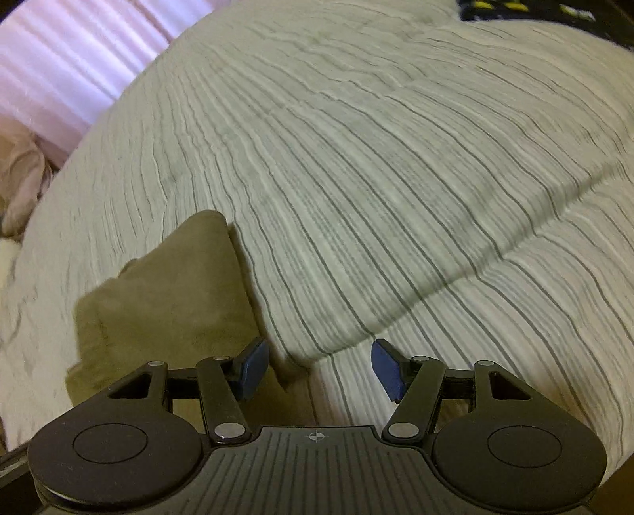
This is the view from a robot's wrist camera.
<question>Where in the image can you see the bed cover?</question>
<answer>x=396, y=178</answer>
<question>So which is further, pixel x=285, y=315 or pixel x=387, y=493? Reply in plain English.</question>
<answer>Pixel x=285, y=315 is further away.</answer>
